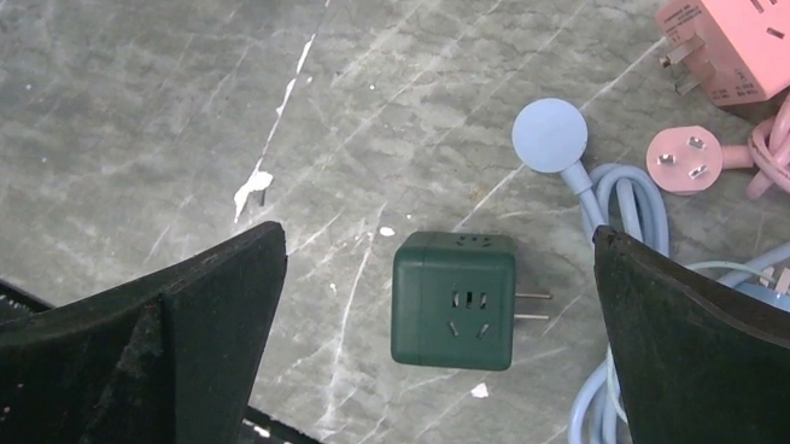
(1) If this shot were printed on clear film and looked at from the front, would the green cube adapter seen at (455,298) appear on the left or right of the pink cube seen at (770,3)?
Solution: left
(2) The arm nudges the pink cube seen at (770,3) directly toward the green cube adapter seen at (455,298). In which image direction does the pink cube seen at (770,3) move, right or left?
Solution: left
